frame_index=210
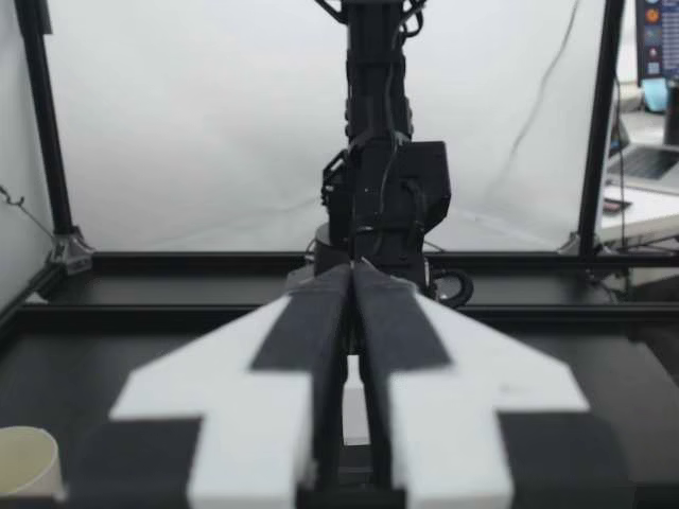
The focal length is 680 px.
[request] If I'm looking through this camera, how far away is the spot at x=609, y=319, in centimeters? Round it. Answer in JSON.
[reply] {"estimate_cm": 80}
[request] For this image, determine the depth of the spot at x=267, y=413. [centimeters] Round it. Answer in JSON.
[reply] {"estimate_cm": 6}
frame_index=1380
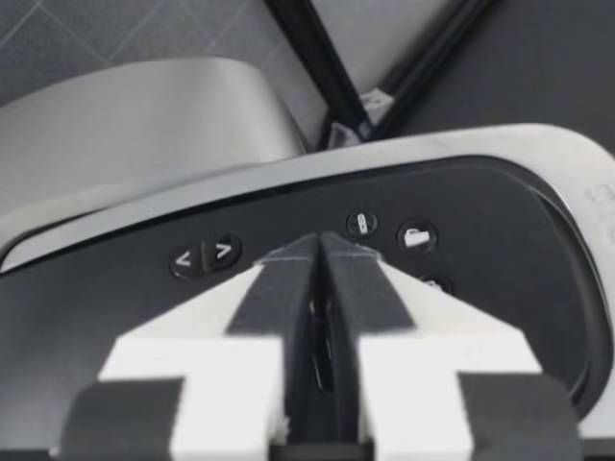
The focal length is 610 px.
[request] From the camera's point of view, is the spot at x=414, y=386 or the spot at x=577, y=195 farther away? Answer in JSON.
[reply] {"estimate": "spot at x=577, y=195"}
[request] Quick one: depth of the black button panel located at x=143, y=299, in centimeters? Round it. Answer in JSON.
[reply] {"estimate_cm": 18}
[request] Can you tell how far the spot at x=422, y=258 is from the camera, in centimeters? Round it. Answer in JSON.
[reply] {"estimate_cm": 16}
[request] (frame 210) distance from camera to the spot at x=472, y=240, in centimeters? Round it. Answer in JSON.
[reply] {"estimate_cm": 101}
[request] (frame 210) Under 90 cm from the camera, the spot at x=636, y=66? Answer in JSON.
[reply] {"estimate": false}
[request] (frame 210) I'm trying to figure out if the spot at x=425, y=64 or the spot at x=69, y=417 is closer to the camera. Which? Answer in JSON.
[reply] {"estimate": "spot at x=69, y=417"}
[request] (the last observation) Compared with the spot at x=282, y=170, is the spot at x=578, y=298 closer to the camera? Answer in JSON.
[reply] {"estimate": true}
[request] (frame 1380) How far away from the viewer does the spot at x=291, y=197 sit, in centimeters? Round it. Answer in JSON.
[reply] {"estimate_cm": 18}
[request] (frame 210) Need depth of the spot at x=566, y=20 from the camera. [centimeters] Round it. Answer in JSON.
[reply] {"estimate_cm": 89}
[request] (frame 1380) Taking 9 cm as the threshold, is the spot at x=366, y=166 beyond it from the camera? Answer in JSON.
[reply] {"estimate": true}
